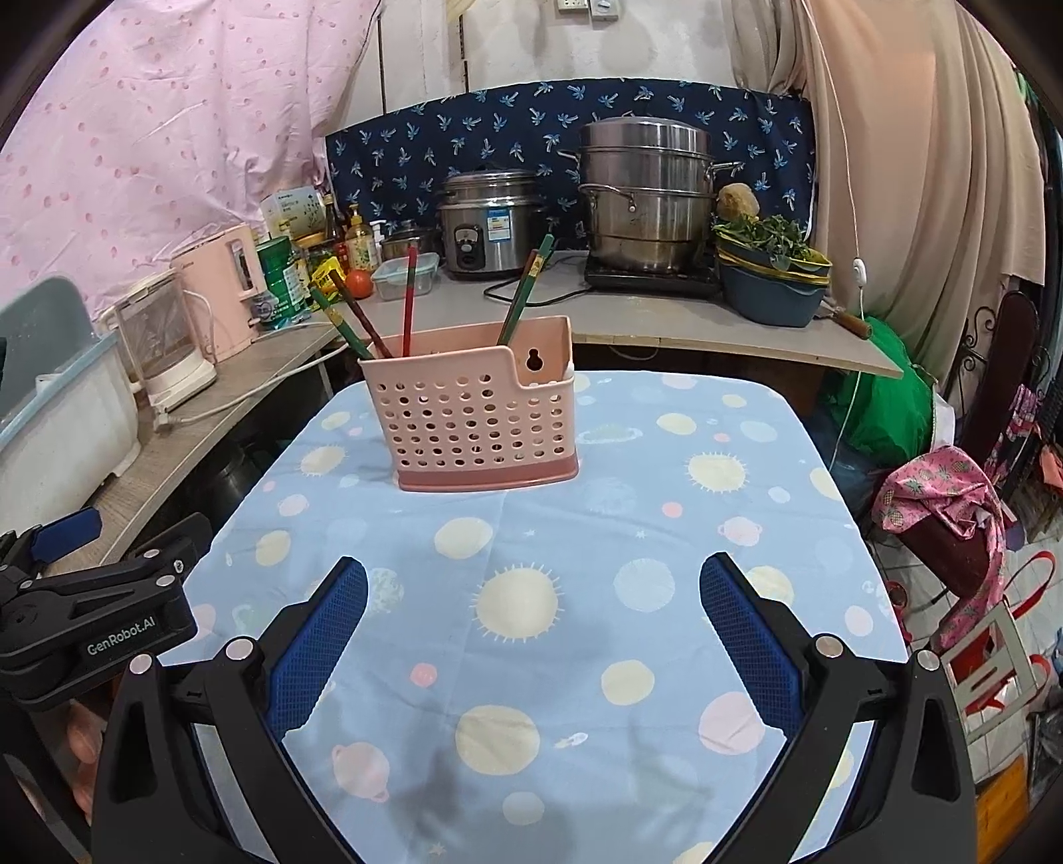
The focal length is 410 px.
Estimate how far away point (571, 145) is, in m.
0.886
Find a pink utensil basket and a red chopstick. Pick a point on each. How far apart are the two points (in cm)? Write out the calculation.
Pink utensil basket: at (474, 415), depth ≈ 35.7 cm
Red chopstick: at (411, 271), depth ≈ 35.0 cm
Gap across the image ≈ 15.1 cm
Depth gap = 35.7 − 35.0 = 0.7 cm
Straight-line distance = √(gap across the image² + depth gap²) = √(15.1² + 0.7²) = 15.1 cm
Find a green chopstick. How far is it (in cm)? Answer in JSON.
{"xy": [341, 325], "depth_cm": 29.9}
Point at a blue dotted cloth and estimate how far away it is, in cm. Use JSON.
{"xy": [533, 694], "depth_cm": 23.8}
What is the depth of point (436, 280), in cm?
95.2
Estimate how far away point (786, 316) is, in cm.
63.0
